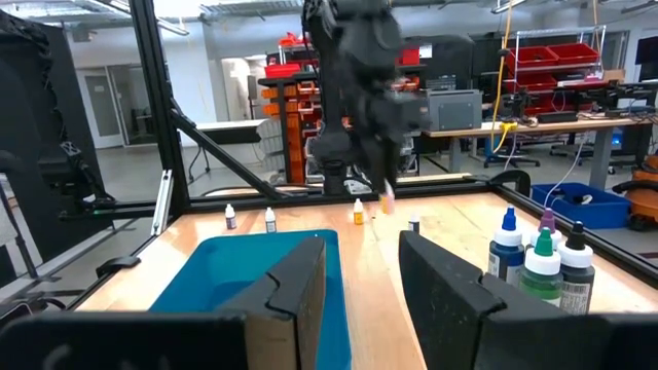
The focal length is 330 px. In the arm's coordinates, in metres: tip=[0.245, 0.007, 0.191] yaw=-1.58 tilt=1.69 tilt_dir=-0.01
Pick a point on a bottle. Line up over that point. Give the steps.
Bottle: at (540, 283)
Spot straight below the gripper: below the picture
Offset right in the picture ≈ 0.167 m
Offset up in the picture ≈ 0.164 m
Picture right, in the arm's axes = (cos(yaw), sin(yaw)) = (cos(-1.58), sin(-1.58)) = (-0.009, -1.000)
Picture up, in the arm's axes = (-sin(yaw), cos(yaw)) = (1.000, -0.009)
Move = offset right * picture right + offset up * picture up = 0.167 * (-0.009, -1.000) + 0.164 * (1.000, -0.009) = (0.162, -0.168) m
New position = tip + move = (0.245, 0.007) + (0.162, -0.168) = (0.407, -0.161) m
Distance to move = sqrt(0.162^2 + (-0.168)^2) = 0.233 m
Lined up already (within 0.02 m)? 0.233 >= 0.02, so no
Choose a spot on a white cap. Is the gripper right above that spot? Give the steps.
White cap: at (577, 258)
Spot straight below the gripper: below the picture
Offset right in the picture ≈ 0.208 m
Offset up in the picture ≈ 0.178 m
Picture right, in the arm's axes = (cos(yaw), sin(yaw)) = (cos(-1.58), sin(-1.58)) = (-0.009, -1.000)
Picture up, in the arm's axes = (-sin(yaw), cos(yaw)) = (1.000, -0.009)
Move = offset right * picture right + offset up * picture up = 0.208 * (-0.009, -1.000) + 0.178 * (1.000, -0.009) = (0.176, -0.210) m
New position = tip + move = (0.245, 0.007) + (0.176, -0.210) = (0.421, -0.203) m
Distance to move = sqrt(0.176^2 + (-0.210)^2) = 0.274 m
Lined up (within 0.02 m)? 0.274 >= 0.02, so no
